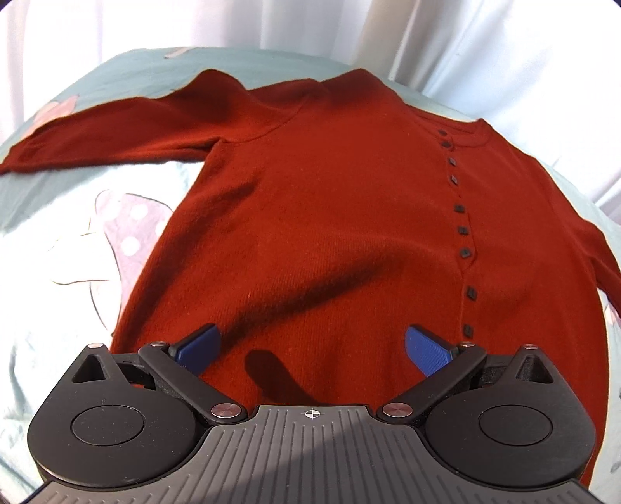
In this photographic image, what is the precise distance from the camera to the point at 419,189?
257mm

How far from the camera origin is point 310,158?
0.26 metres

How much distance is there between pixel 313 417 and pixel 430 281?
6.73 inches

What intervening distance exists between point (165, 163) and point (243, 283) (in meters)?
0.16

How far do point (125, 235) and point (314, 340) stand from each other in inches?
6.67

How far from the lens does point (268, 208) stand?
0.731 ft

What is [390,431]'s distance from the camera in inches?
2.15

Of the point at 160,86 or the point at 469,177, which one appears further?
the point at 160,86

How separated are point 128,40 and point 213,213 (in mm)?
570

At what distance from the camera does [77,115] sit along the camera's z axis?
0.27 m

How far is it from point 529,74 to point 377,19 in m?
0.29

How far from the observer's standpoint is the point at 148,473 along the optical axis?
38 mm

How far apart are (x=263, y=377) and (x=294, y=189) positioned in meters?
0.15

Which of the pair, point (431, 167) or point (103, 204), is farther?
point (431, 167)

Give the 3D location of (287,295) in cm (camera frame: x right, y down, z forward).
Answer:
(-1.5, 2.4, 18.4)

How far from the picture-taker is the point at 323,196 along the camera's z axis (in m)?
0.23

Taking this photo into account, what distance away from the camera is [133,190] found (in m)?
0.23

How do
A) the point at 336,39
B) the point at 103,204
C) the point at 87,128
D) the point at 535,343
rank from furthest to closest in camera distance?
the point at 336,39 → the point at 87,128 → the point at 103,204 → the point at 535,343

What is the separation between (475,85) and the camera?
39.9 centimetres

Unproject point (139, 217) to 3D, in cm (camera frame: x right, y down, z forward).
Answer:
(-14.4, -3.4, 21.5)

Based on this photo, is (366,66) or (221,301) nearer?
(221,301)

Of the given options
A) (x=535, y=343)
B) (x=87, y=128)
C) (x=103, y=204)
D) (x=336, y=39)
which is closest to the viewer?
(x=535, y=343)

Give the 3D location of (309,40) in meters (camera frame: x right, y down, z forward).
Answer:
(-0.003, -0.376, 0.406)
